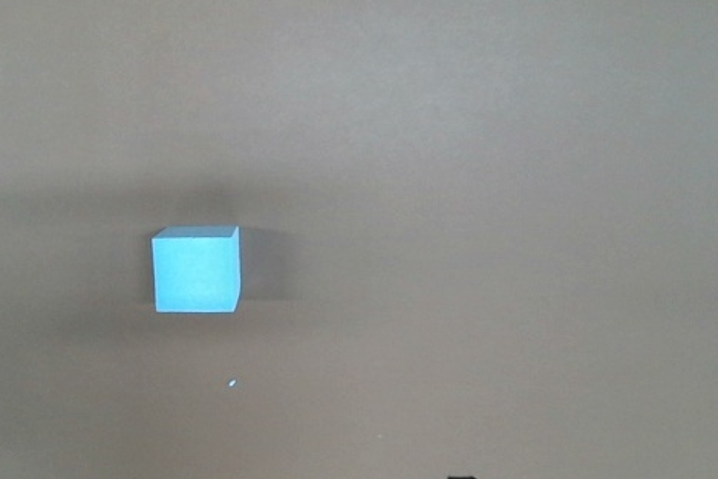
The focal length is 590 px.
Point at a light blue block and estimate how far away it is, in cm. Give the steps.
Position in the image: (196, 256)
Endpoints: (153, 268), (239, 268)
Apparent size = 239 - 153 = 86 px
Real size ≈ 6.5 cm
Distance from the camera = focal length · real size / apparent size = 590 · 6.5 / 86 = 44.6 cm
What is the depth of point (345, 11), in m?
0.468
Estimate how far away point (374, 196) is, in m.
0.502
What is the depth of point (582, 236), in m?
0.515
